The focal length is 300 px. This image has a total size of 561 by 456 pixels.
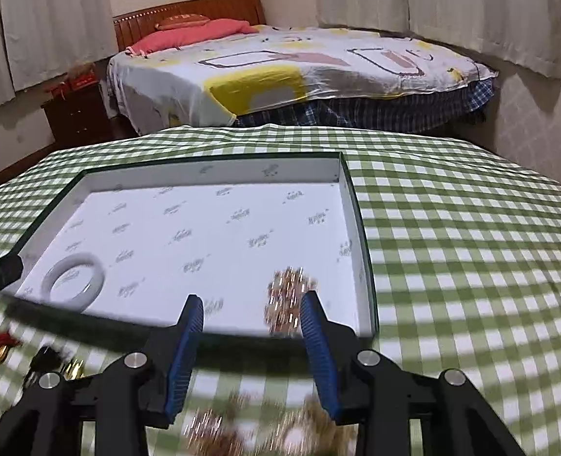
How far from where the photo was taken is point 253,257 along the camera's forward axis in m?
0.24

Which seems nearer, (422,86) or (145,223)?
(145,223)

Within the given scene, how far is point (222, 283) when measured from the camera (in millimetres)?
225

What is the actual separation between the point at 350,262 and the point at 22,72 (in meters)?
2.54

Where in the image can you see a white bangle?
[75,281]

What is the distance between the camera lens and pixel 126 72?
4.087 ft

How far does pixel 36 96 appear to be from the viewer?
5.254ft

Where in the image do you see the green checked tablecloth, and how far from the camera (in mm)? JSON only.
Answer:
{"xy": [502, 260], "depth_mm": 224}

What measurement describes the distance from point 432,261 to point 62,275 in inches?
13.45

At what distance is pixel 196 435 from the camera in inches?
5.33

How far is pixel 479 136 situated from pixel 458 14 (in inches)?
26.26

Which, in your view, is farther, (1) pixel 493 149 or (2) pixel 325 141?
(1) pixel 493 149

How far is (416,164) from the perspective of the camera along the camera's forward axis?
34.9cm

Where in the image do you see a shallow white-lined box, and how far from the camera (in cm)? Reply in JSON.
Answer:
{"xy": [352, 208], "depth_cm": 24.8}

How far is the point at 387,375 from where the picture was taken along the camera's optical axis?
0.231 feet

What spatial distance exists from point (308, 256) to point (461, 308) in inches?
5.24

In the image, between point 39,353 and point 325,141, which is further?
point 325,141

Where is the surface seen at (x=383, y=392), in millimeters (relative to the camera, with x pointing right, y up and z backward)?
(27, -41, -64)

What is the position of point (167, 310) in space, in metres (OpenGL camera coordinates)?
(-0.083, -0.062, -0.205)

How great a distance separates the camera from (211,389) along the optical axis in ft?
0.53
